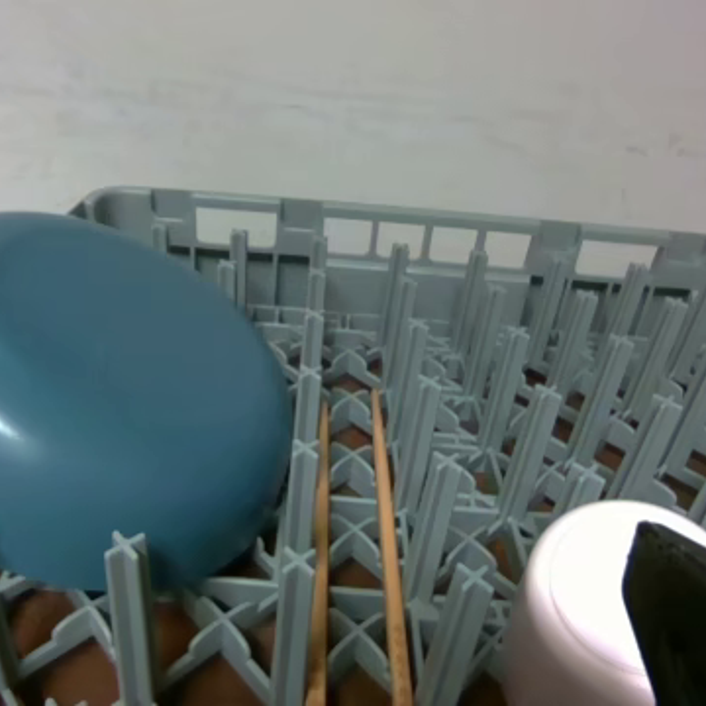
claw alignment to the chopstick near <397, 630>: right: 3.8 cm, down: 14.0 cm
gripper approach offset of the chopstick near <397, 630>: 11.6 cm
